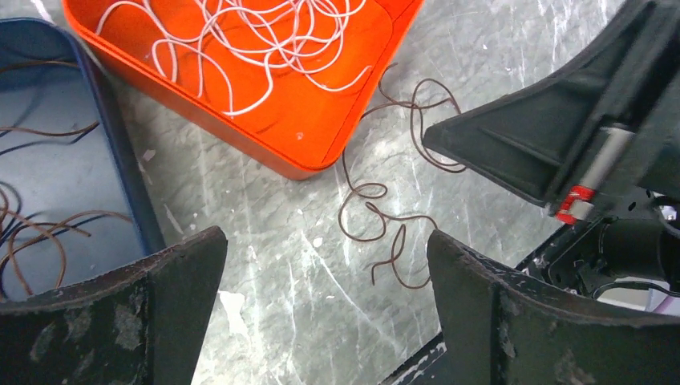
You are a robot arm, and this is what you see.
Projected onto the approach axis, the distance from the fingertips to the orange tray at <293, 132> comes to 0.14 m.
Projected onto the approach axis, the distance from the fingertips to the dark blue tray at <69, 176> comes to 0.07 m.
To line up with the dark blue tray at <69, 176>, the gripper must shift left.
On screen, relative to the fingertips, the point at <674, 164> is higher.
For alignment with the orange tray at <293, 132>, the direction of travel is left.
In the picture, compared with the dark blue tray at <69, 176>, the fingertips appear lower.
